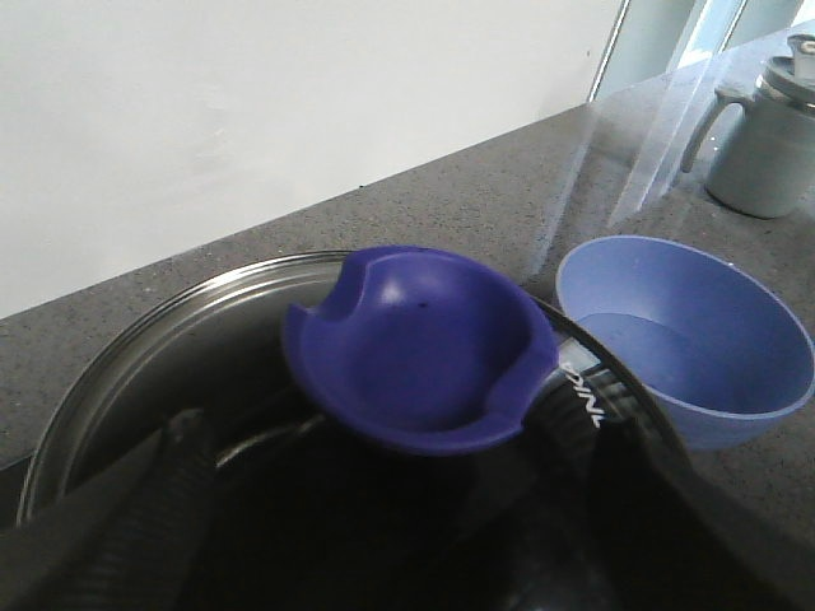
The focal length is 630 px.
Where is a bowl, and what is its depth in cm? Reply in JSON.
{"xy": [715, 344], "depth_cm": 41.5}
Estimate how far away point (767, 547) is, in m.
0.072
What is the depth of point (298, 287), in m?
0.215
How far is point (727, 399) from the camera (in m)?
0.389
